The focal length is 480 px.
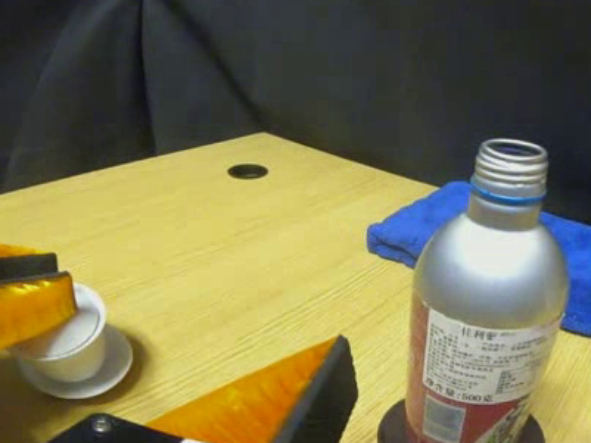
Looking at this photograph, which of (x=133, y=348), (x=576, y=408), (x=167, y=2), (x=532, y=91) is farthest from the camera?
(x=167, y=2)

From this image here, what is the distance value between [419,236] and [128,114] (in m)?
0.697

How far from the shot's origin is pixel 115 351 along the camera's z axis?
0.291m

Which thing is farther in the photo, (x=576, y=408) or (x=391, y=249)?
(x=391, y=249)

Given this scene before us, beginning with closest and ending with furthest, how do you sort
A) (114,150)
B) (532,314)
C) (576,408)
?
(532,314) → (576,408) → (114,150)

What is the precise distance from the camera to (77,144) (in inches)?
31.82

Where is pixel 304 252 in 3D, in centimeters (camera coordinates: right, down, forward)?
(0.7, 3.1, 42.2)

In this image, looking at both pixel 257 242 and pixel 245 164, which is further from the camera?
pixel 245 164

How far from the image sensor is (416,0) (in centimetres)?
42.6

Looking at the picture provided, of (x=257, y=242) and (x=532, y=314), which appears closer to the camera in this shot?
(x=532, y=314)

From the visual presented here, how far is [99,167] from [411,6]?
0.663 m

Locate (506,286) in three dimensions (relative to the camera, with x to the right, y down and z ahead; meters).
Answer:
(0.061, 0.024, 0.131)

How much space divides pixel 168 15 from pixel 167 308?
0.630 metres

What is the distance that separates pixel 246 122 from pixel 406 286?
18.64 inches

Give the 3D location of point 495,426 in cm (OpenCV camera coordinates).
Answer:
(7.2, 9.9, 16.7)

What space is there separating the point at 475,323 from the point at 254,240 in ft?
1.057

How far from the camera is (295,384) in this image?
129mm

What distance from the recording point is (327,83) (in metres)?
0.576

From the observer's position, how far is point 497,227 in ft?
0.440

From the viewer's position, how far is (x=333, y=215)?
1.584 ft

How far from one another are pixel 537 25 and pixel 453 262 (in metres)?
0.324

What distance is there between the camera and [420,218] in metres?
0.395

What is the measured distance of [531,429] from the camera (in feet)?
0.697
